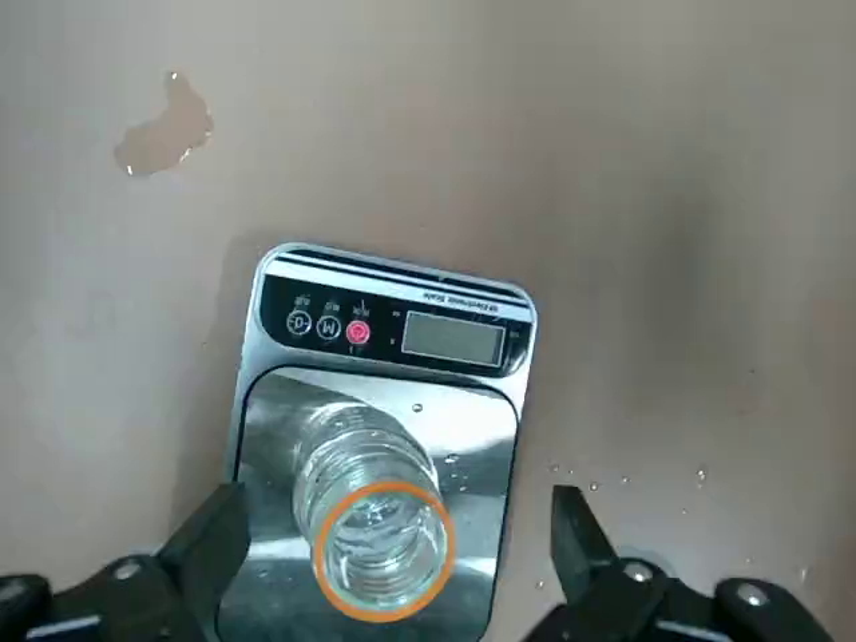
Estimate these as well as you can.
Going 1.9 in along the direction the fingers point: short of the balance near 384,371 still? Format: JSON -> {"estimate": true}
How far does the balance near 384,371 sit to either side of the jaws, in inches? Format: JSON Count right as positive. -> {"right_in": -0.7}
